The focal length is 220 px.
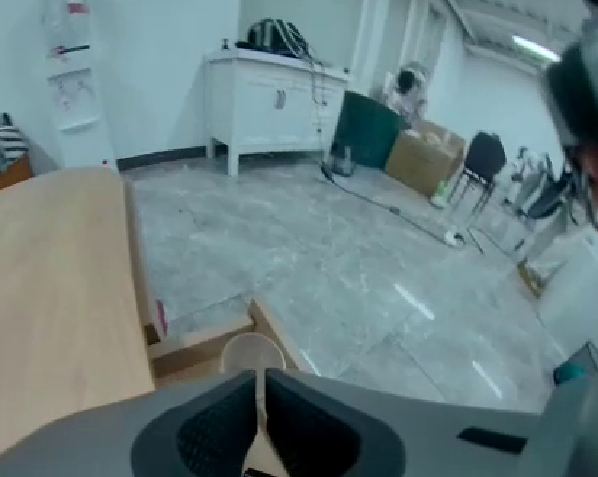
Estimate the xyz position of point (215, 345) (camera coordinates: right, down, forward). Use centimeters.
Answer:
(-9.2, 12.1, 21.4)

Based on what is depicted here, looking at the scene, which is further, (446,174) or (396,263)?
(446,174)

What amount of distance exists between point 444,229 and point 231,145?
164.7 centimetres

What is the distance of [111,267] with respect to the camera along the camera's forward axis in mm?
176

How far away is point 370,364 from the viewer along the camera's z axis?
618 millimetres

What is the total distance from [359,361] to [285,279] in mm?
388

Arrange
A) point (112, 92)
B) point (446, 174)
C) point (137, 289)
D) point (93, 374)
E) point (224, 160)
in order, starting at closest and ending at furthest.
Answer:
point (93, 374) → point (137, 289) → point (112, 92) → point (224, 160) → point (446, 174)

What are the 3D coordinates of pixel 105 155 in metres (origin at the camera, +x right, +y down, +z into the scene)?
(-1.030, -0.501, 0.897)

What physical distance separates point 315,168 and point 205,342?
1.803 m

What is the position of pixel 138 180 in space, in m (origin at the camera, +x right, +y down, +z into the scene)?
(-0.998, -0.405, 1.158)

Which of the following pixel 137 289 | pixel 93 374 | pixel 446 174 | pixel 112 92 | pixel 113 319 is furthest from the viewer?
pixel 446 174

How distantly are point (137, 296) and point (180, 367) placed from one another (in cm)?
10.5

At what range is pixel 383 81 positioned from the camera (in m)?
2.568

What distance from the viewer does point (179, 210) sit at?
99.0cm

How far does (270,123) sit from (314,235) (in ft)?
2.778

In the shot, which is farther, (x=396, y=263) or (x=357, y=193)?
(x=357, y=193)

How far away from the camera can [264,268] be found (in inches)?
32.43

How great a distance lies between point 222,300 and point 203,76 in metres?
1.537

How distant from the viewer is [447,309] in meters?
0.911

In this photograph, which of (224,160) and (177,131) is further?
(224,160)

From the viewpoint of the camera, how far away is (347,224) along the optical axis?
1.243 metres

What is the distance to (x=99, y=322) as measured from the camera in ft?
0.426

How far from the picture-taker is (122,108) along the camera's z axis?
1.029 m
